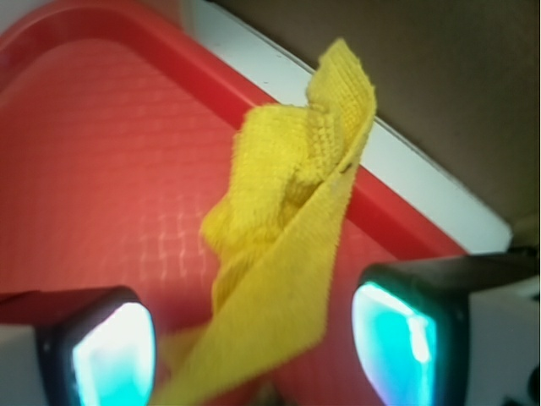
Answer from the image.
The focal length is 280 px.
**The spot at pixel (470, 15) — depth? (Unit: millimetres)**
90 mm

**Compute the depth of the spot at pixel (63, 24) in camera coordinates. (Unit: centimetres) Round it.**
13 cm

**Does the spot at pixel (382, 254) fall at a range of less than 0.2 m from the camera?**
Yes

